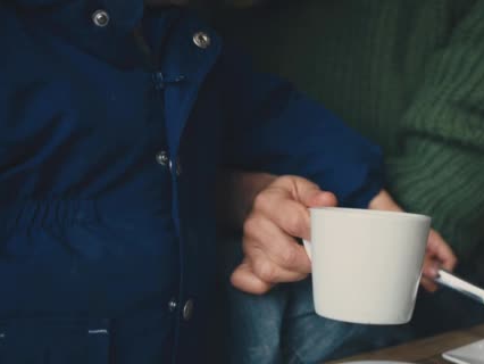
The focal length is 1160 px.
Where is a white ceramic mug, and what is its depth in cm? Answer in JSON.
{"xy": [366, 263], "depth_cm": 80.7}
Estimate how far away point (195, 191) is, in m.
0.947
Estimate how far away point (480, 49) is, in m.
1.134
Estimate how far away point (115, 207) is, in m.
0.889
